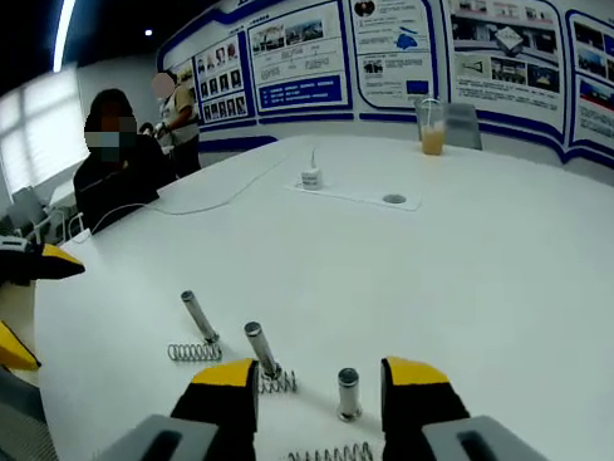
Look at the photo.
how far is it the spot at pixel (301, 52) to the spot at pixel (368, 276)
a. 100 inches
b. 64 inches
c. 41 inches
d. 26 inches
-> a.
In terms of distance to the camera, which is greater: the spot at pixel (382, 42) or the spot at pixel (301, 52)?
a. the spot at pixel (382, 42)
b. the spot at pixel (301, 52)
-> b.
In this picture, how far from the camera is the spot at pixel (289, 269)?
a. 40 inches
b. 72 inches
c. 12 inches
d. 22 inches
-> c.
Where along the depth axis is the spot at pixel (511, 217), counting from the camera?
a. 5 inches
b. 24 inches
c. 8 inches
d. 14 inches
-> d.
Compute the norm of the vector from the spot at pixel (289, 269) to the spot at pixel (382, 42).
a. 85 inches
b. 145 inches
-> a.
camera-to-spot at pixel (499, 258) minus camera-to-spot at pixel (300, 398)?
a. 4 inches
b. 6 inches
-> a.
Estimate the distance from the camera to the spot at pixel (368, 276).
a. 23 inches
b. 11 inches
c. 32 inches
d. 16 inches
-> b.
